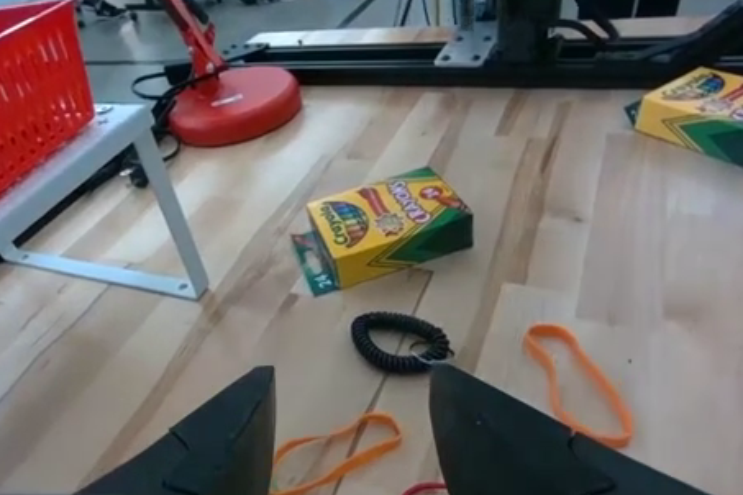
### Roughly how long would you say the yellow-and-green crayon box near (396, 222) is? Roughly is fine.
12 centimeters.

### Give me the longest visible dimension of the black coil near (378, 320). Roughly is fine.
5 centimeters.

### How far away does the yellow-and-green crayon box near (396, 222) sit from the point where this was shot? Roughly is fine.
35 centimeters.

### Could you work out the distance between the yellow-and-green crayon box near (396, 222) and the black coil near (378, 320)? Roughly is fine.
7 centimeters.

